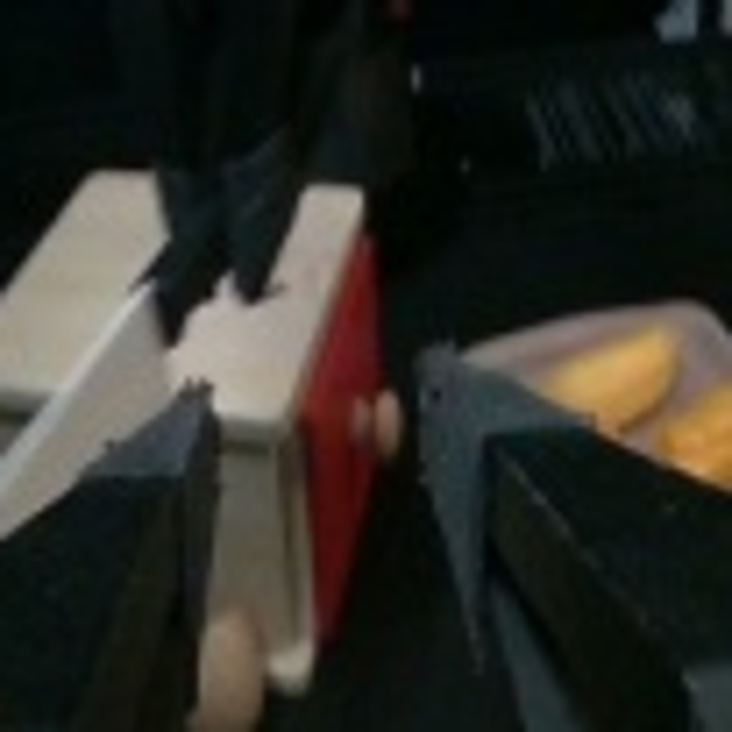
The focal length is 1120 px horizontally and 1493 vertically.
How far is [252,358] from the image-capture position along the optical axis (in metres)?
0.457

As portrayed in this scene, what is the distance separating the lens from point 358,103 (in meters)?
0.689

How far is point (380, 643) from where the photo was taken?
0.504m

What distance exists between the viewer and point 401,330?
2.162 feet

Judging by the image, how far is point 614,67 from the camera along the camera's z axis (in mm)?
859
